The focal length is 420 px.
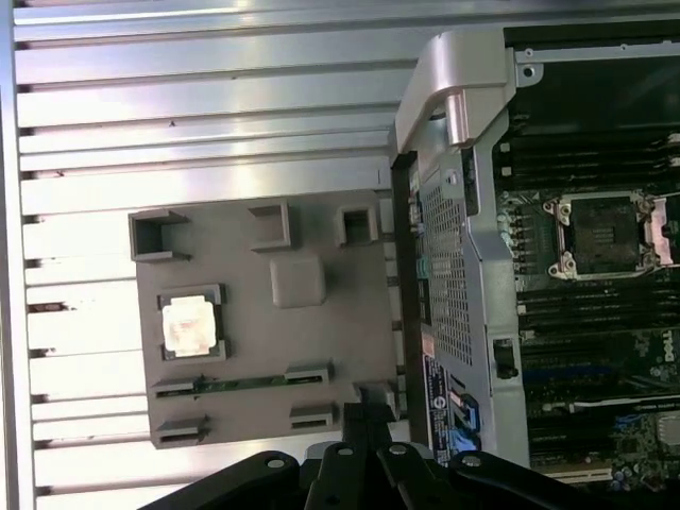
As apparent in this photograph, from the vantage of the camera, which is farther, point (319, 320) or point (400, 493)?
point (319, 320)

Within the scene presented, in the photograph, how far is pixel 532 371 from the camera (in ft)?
1.165

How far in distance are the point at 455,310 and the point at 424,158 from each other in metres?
0.116

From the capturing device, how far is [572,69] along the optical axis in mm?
227

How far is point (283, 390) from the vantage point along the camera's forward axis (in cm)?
36.5

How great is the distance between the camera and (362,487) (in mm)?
91

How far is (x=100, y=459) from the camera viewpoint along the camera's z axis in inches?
14.40

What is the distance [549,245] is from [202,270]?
0.302 m

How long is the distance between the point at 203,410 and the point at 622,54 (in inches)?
15.11

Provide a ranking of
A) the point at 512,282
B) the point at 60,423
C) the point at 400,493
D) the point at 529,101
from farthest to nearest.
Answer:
the point at 60,423, the point at 529,101, the point at 512,282, the point at 400,493

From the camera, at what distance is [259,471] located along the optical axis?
0.101 m

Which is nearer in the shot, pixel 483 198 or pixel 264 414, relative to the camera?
pixel 483 198

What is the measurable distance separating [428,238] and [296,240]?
0.388ft

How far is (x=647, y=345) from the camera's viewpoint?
0.362 meters

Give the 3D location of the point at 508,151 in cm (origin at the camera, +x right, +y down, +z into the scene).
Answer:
(14.3, -9.2, 35.2)

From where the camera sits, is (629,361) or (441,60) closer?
(441,60)

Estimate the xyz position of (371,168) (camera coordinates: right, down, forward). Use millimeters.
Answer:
(30, -84, 380)

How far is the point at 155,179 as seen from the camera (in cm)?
37.6

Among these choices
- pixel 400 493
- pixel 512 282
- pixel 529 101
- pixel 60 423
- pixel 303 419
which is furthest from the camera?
pixel 60 423

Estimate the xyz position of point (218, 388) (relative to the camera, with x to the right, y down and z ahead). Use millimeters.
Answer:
(-102, 108, 357)

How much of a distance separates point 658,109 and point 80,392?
532 mm

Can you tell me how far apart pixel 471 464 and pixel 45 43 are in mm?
477

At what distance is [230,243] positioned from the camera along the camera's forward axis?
368 mm
